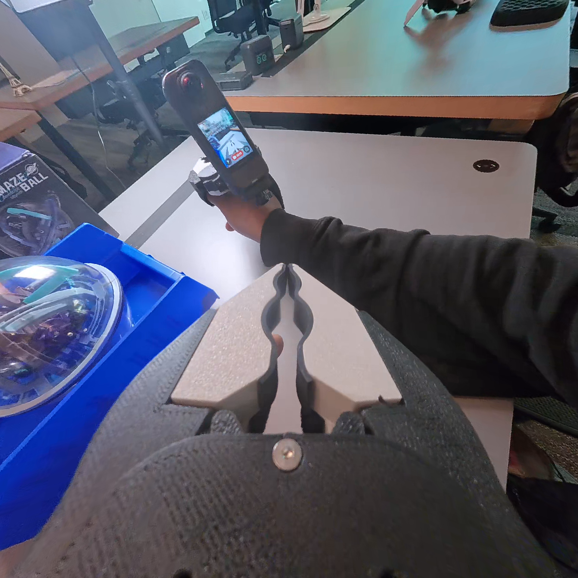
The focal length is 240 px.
<question>the depth at the spot at (66, 6)?</question>
<answer>Approximately 1.717 m.</answer>
<question>How far does the spot at (118, 191) lie from the point of view of this shot?</question>
<answer>Approximately 2.042 m.</answer>
<question>distance from the spot at (516, 294) to the spot at (66, 6)?</question>
<answer>Approximately 3.070 m.</answer>
<question>What's the straight distance from the spot at (118, 191) over to the spot at (332, 51)?</question>
<answer>Approximately 2.103 m.</answer>
<question>For this photo, is the spot at (332, 51) or the spot at (124, 247) closer to the camera?</question>
<answer>The spot at (124, 247).</answer>
